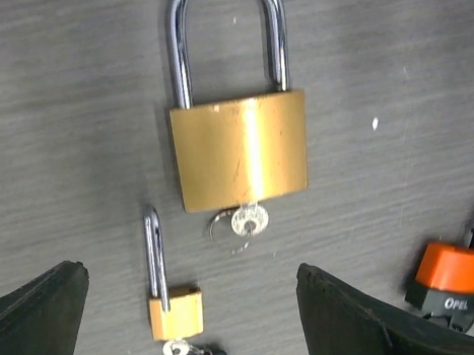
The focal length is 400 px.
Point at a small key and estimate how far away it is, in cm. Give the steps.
Pixel: (250, 221)
Edges: (231, 220), (268, 220)
Span in the image = 268 − 231 = 37 px
True span ≈ 2.0 cm
Depth = focal length × true span ÷ span in the image = 400 × 2.0 ÷ 37 = 21.6 cm
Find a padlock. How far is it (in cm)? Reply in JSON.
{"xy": [241, 148], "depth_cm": 18.8}
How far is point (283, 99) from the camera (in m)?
0.185
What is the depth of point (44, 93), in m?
0.177
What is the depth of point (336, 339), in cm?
11.0
